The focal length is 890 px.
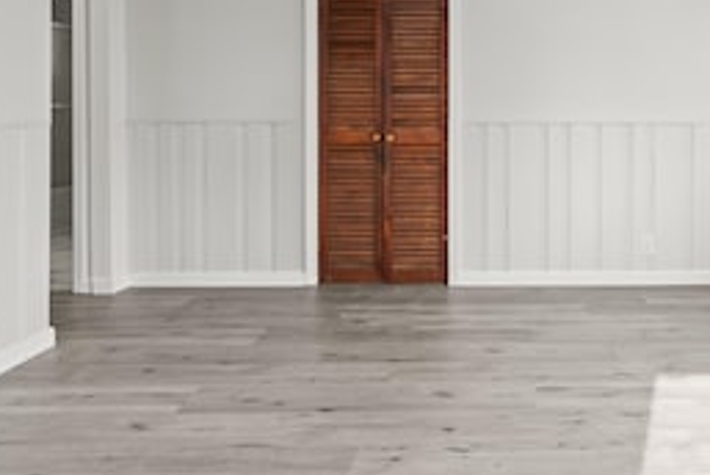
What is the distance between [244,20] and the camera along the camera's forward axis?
5.44 metres

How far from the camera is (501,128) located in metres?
5.32

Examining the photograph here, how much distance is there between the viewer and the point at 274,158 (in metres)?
5.50

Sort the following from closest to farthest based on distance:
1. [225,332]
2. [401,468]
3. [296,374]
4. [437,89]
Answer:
[401,468] → [296,374] → [225,332] → [437,89]

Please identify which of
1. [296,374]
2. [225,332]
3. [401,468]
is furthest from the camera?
[225,332]

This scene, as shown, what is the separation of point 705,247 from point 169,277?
325cm

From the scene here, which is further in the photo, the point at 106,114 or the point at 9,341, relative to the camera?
the point at 106,114

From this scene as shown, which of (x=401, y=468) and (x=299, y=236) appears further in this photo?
(x=299, y=236)

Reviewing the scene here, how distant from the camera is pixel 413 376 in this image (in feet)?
11.9

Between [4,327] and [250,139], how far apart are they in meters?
1.96

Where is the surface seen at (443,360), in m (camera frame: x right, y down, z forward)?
(0.39, 0.51, 3.84)

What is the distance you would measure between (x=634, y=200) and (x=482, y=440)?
2.81m

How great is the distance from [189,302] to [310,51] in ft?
5.24

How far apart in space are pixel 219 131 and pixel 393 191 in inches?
43.5

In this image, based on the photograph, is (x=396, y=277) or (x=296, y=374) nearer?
(x=296, y=374)

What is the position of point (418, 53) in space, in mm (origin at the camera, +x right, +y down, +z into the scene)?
(391, -1119, 5309)

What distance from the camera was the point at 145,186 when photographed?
5647 millimetres

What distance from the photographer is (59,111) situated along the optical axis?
31.3 feet

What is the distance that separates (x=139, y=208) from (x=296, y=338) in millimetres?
1808

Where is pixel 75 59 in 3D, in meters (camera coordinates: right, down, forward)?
(-1.59, -1.06, 5.45)

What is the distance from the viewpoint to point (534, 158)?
17.4 ft

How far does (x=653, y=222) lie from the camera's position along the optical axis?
5.22m

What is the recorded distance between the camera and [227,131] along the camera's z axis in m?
5.52
